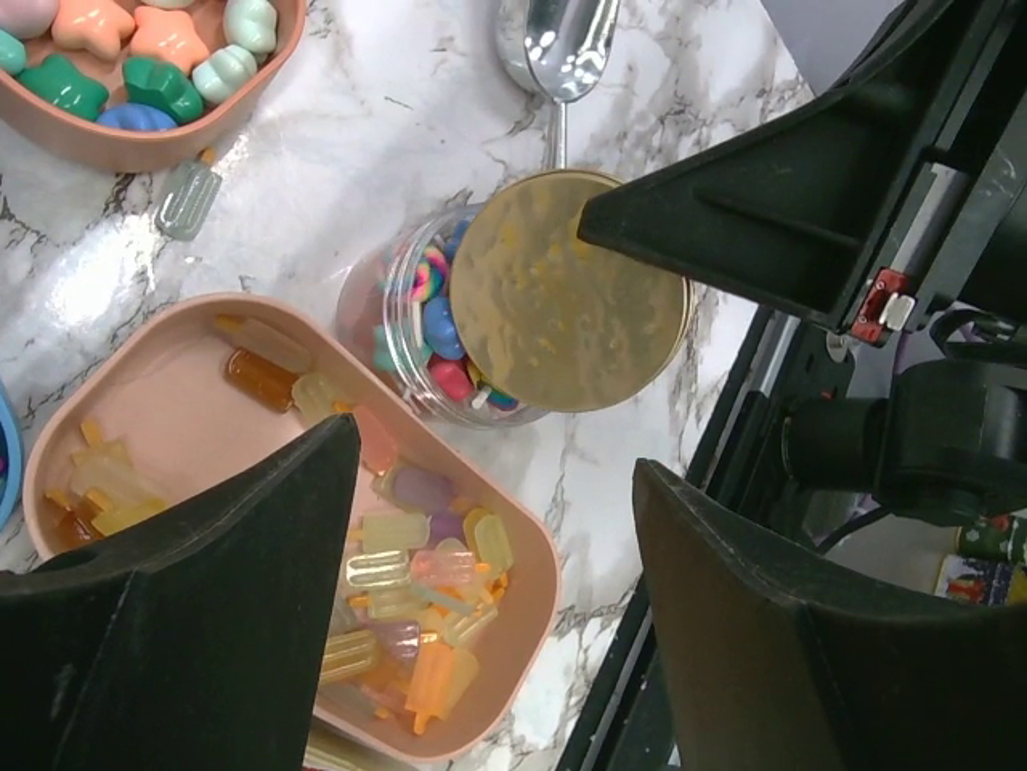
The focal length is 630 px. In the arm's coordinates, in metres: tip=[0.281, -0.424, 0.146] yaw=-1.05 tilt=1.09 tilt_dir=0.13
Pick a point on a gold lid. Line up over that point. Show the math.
Gold lid: pixel (568, 325)
Going straight down, the gripper lands at: (316, 463)
Offset right in the image ≈ 0.051 m
Offset up in the image ≈ 0.046 m
Image right, in the arm's axes = (cos(yaw), sin(yaw)) = (cos(-1.05), sin(-1.05)) = (0.498, -0.867)
Image up, in the arm's axes = (-sin(yaw), cos(yaw)) = (0.867, 0.498)
Move = offset right × image right + offset up × image up = 0.051 × (0.498, -0.867) + 0.046 × (0.867, 0.498) = (0.065, -0.021) m
Target = tip + move = (0.281, -0.424) + (0.065, -0.021) = (0.346, -0.445) m
Length of the move = √(0.065² + (-0.021)²) = 0.068 m
Lined up to begin with (within 0.02 m)? 0.068 ≥ 0.02, so no
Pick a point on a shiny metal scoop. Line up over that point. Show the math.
Shiny metal scoop: pixel (554, 44)
Going straight down, the gripper lands at: (316, 463)
Offset right in the image ≈ 0.094 m
Offset up in the image ≈ 0.194 m
Image right, in the arm's axes = (cos(yaw), sin(yaw)) = (cos(-1.05), sin(-1.05)) = (0.498, -0.867)
Image up, in the arm's axes = (-sin(yaw), cos(yaw)) = (0.867, 0.498)
Move = offset right × image right + offset up × image up = 0.094 × (0.498, -0.867) + 0.194 × (0.867, 0.498) = (0.215, 0.015) m
Target = tip + move = (0.281, -0.424) + (0.215, 0.015) = (0.496, -0.409) m
Length of the move = √(0.215² + 0.015²) = 0.216 m
Lined up to begin with (within 0.02 m)? 0.216 ≥ 0.02, so no
